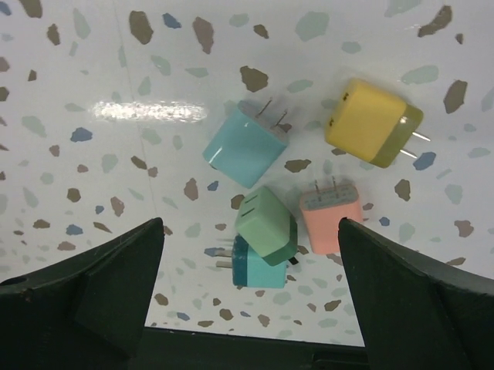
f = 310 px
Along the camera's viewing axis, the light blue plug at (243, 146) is 19 centimeters out.
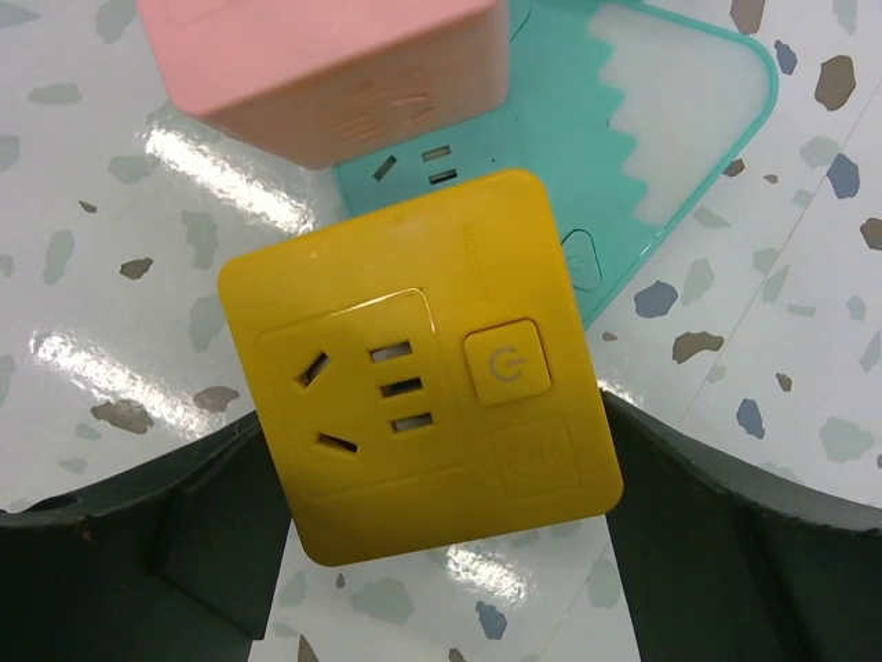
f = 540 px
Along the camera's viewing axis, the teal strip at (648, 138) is 14 centimeters out.
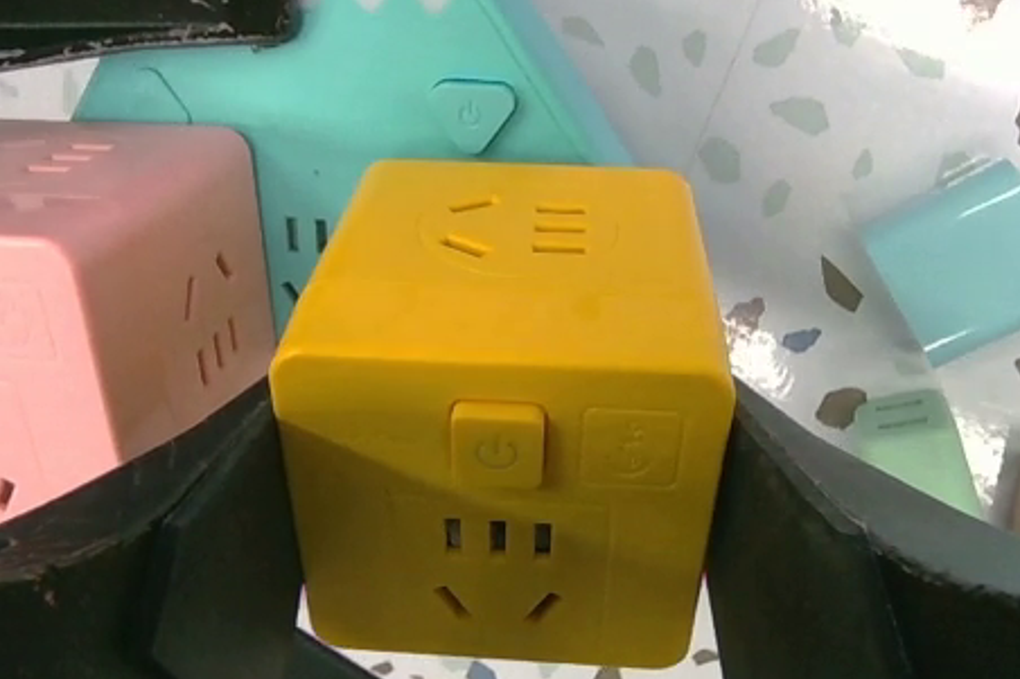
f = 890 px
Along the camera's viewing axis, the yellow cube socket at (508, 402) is 11 centimeters out.
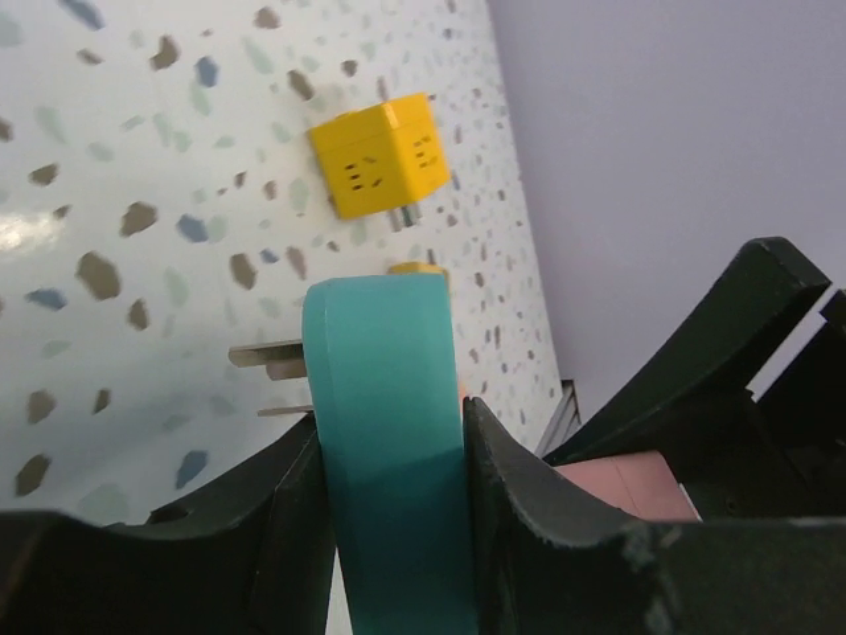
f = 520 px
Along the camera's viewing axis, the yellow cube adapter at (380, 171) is 30 centimeters out.
